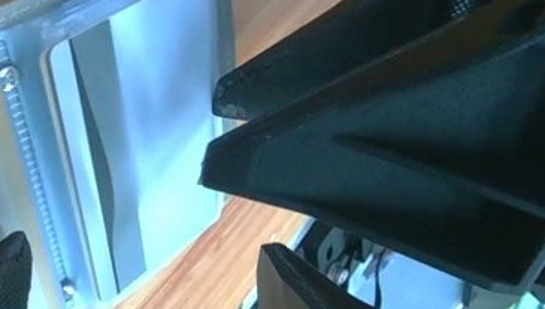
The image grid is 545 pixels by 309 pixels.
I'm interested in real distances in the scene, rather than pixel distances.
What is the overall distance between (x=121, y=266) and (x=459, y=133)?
0.326ft

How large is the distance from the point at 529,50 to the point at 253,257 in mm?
177

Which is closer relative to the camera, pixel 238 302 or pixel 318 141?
pixel 318 141

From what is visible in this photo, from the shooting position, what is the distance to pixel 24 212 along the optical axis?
14.6cm

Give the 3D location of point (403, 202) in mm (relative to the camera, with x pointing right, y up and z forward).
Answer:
(32, -12, 169)

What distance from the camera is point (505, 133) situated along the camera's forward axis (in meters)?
0.156

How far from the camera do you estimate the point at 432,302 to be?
2.305 ft

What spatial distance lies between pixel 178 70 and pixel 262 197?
42mm

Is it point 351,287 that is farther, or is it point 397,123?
point 351,287

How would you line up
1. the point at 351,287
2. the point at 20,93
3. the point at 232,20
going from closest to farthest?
1. the point at 20,93
2. the point at 232,20
3. the point at 351,287

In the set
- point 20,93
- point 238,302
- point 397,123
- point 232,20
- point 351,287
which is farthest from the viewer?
point 351,287

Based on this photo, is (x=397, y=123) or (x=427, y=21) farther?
(x=427, y=21)

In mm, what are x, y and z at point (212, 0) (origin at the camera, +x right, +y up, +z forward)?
(-17, 43, 182)

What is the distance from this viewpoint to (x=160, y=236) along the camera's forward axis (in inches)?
7.82

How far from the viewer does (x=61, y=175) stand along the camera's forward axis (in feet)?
0.502

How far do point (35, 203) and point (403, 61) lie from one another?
0.298ft

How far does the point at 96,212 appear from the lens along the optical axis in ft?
0.554

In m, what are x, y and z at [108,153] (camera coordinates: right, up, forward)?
(-0.043, 0.000, 0.164)

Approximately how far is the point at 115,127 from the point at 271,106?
50 mm

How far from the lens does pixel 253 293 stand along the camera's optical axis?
0.310 metres

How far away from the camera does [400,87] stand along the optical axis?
0.147 metres

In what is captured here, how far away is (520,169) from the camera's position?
0.516ft

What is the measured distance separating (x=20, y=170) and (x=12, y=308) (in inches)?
1.37
